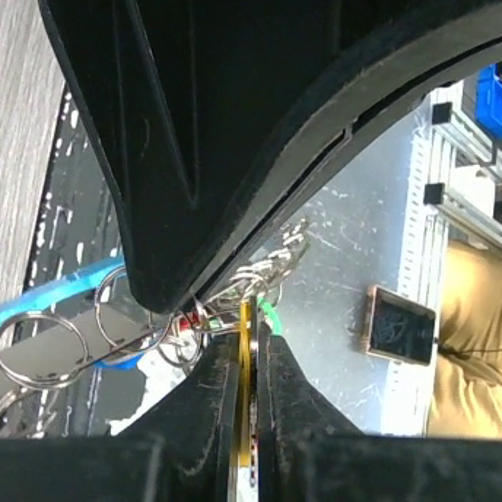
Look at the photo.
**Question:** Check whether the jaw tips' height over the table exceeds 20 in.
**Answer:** no

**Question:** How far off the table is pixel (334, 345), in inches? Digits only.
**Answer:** 0.0

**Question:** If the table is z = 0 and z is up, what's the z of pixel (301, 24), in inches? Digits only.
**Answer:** 11.9

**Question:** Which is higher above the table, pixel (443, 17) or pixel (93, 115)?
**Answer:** pixel (443, 17)

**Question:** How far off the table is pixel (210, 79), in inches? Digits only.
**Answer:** 11.0

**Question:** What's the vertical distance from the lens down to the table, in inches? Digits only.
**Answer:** 14.1

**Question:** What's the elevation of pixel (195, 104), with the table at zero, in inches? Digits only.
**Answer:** 10.8

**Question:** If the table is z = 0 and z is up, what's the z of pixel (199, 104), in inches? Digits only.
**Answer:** 10.8

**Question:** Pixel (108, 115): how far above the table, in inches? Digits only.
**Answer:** 9.9

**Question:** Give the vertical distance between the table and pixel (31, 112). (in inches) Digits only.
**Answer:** 0.0

